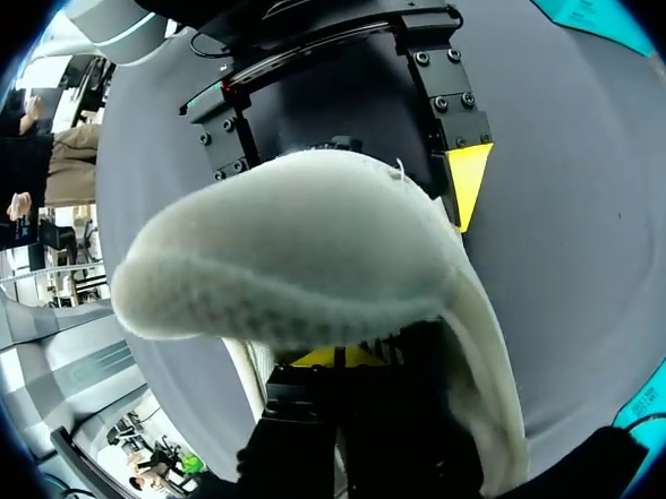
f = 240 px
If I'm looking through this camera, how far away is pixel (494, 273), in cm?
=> Somewhere near 10.8 centimetres.
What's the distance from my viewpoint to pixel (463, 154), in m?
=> Depth: 0.075 metres.
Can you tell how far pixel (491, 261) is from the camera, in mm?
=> 108 millimetres, roughly.
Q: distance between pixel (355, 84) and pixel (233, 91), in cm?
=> 7.2 centimetres or so.
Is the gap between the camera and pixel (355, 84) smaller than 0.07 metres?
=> Nope.
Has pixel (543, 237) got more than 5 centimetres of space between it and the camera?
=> Yep.
